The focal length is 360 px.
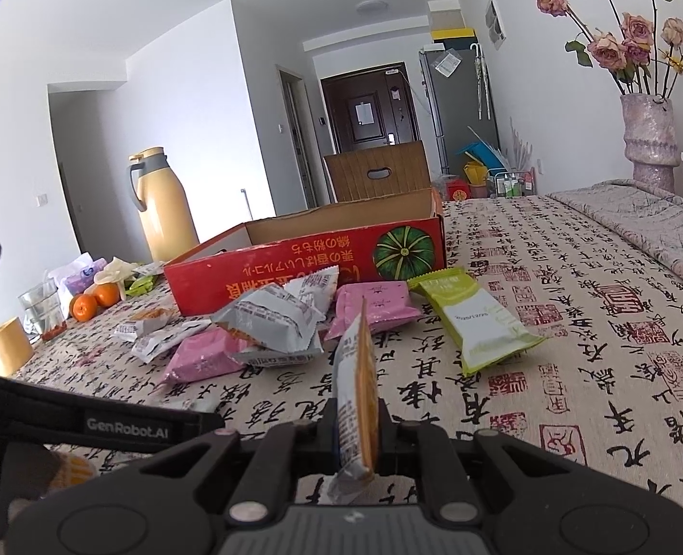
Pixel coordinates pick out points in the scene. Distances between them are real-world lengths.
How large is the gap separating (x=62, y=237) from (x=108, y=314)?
250.7 centimetres

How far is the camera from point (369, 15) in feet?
11.65

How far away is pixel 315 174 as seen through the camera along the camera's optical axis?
165.27 inches

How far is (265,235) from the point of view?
0.61 meters

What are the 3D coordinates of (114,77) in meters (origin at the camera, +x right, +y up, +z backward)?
(-2.303, 2.133, -2.690)

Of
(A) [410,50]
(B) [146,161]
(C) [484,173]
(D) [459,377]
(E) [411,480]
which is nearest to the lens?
(E) [411,480]

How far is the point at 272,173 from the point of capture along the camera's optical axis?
10.110ft

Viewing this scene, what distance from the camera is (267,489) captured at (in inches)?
2.29

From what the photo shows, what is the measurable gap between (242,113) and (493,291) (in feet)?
10.01

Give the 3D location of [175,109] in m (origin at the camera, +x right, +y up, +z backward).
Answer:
(-1.561, 1.635, -2.873)

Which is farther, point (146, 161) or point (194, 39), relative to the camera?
point (194, 39)

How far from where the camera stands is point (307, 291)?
12.41 inches

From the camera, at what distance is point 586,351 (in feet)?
0.63

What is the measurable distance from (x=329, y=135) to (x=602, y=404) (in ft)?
16.47

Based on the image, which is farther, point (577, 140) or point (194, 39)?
point (194, 39)

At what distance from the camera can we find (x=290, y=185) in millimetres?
3451

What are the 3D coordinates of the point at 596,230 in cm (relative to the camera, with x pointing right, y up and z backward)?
(37.3, 8.2, -42.9)

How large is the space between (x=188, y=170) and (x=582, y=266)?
11.117 feet

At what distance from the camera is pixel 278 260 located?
0.36m

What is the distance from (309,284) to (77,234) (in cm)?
478.0

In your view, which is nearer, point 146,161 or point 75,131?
point 146,161

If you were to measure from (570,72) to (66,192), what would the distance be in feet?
16.41

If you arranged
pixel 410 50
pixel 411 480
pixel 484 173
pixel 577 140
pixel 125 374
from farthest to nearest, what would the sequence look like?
pixel 410 50
pixel 484 173
pixel 577 140
pixel 125 374
pixel 411 480
